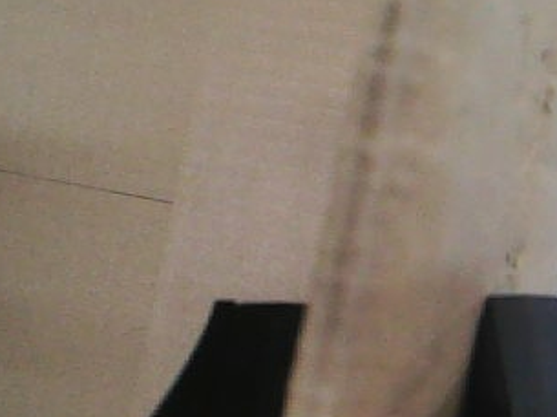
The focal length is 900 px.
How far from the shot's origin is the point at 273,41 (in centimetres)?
34.3

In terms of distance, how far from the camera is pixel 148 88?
0.371m

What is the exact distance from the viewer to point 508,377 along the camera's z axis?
0.302ft

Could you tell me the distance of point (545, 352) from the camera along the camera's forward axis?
0.313 ft

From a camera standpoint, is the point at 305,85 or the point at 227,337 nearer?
the point at 227,337

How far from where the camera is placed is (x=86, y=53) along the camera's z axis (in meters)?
0.383

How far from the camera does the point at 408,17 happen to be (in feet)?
0.245

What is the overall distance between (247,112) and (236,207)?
3.7 cm

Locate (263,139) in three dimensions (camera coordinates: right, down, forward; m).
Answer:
(-0.006, -0.026, 0.345)

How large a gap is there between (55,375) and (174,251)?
0.073m

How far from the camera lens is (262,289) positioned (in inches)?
13.61

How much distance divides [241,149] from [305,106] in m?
0.031

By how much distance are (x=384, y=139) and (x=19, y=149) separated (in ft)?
1.120

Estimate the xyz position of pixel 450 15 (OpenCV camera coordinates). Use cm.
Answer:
(1.5, -1.7, 7.8)

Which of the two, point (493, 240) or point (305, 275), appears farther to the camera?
point (305, 275)

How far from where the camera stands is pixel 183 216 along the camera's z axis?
363mm

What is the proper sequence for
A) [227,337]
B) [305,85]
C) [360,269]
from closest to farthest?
[360,269], [227,337], [305,85]

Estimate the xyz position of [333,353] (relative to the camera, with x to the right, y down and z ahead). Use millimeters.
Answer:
(5, 12, 75)

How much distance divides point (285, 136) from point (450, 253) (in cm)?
25.2

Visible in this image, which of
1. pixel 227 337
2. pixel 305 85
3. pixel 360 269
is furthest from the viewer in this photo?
pixel 305 85

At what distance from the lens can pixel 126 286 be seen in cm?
37.7

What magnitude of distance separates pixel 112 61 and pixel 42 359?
0.124 meters

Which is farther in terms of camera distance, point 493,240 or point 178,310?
point 178,310
